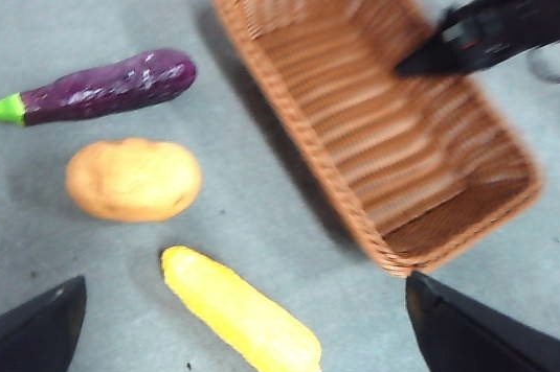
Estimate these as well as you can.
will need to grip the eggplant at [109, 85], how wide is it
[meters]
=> 0.038
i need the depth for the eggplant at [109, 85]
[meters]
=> 0.378
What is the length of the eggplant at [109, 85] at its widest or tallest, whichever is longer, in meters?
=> 0.159
